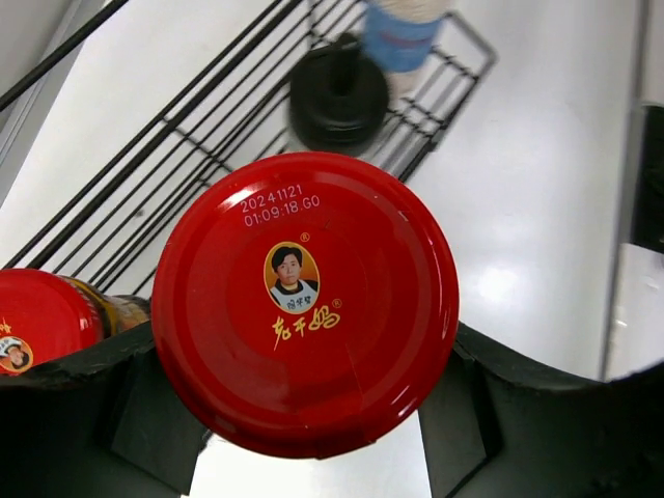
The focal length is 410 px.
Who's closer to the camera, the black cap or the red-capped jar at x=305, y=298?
The red-capped jar
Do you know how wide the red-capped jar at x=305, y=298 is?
About 6.3 cm
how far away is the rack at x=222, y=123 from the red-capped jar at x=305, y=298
About 45.3 cm
